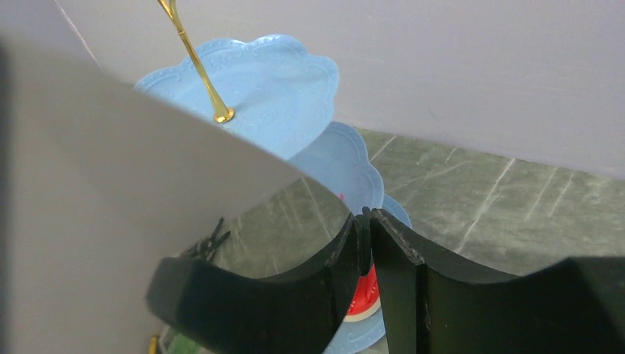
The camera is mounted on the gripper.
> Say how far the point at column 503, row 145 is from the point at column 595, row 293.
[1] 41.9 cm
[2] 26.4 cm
1
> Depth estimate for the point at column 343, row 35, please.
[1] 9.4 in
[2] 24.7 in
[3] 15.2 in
3
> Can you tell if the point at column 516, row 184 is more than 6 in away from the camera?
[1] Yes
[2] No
1
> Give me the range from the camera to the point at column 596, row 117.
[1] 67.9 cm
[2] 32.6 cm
2
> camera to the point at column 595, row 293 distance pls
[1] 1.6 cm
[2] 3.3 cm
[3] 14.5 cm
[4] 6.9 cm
2
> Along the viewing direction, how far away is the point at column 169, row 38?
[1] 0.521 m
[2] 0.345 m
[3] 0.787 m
1
